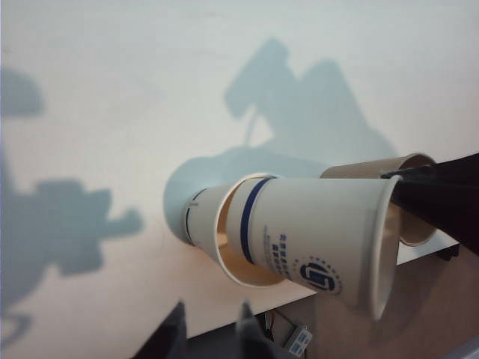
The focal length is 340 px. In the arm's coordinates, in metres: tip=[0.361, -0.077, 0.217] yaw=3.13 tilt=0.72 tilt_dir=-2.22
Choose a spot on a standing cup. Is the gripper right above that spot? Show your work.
Standing cup: pixel (205, 224)
Going straight down, the gripper lands at: (119, 239)
Gap right in the image ≈ 0.044 m
Gap up in the image ≈ 0.016 m
Image right, in the arm's axes = (cos(yaw), sin(yaw)) = (cos(3.13), sin(3.13)) = (-1.000, 0.012)
Image up, in the arm's axes = (-sin(yaw), cos(yaw)) = (-0.012, -1.000)
Move = gap right × image right + gap up × image up = 0.044 × (-1.000, 0.012) + 0.016 × (-0.012, -1.000) = (-0.044, -0.015) m
New position = tip + move = (0.361, -0.077) + (-0.044, -0.015) = (0.317, -0.092) m
Distance to move = √((-0.044)² + (-0.015)²) = 0.046 m
Lined up (within 0.02 m)? 0.046 ≥ 0.02, so no
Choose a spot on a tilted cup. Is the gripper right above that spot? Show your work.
Tilted cup: pixel (314, 243)
Going straight down, the gripper lands at: (119, 239)
Gap right in the image ≈ 0.065 m
Gap up in the image ≈ 0.013 m
Image right, in the arm's axes = (cos(yaw), sin(yaw)) = (cos(3.13), sin(3.13)) = (-1.000, 0.012)
Image up, in the arm's axes = (-sin(yaw), cos(yaw)) = (-0.012, -1.000)
Move = gap right × image right + gap up × image up = 0.065 × (-1.000, 0.012) + 0.013 × (-0.012, -1.000) = (-0.065, -0.012) m
New position = tip + move = (0.361, -0.077) + (-0.065, -0.012) = (0.296, -0.089) m
Distance to move = √((-0.065)² + (-0.012)²) = 0.066 m
Lined up (within 0.02 m)? 0.066 ≥ 0.02, so no
